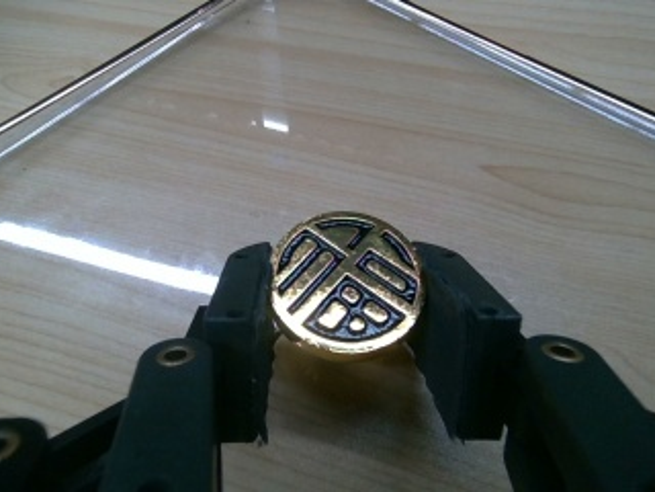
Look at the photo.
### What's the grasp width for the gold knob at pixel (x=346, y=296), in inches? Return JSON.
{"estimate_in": 1.1}

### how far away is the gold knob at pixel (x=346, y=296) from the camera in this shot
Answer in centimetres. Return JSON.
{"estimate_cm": 8.3}

